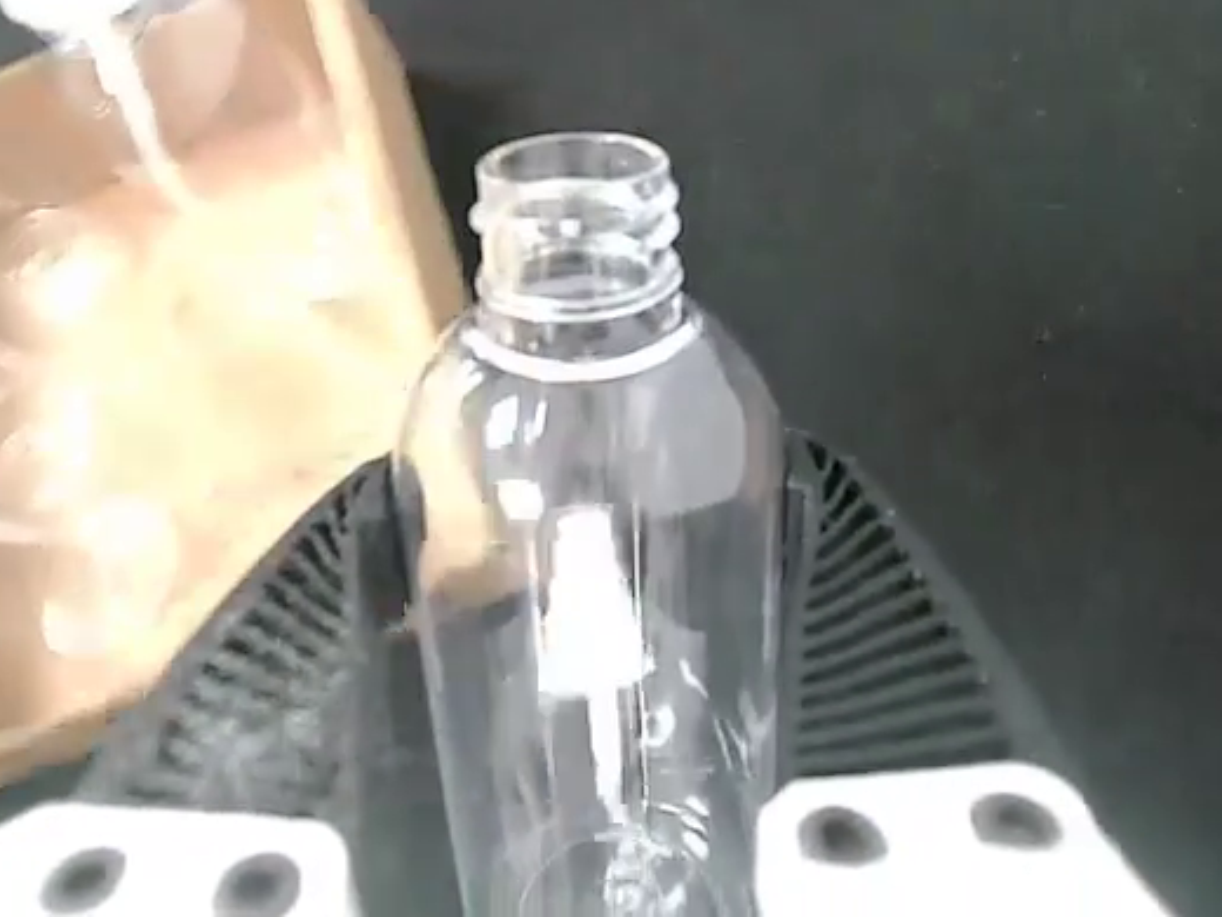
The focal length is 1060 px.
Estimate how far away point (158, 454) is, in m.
0.278
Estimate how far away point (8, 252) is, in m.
0.306
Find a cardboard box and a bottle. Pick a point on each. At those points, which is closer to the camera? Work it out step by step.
Cardboard box: at (238, 429), depth ≈ 27.6 cm
Bottle: at (588, 459), depth ≈ 10.8 cm
Comparison: 10.8 < 27.6
Answer: bottle
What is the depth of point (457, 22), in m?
0.306
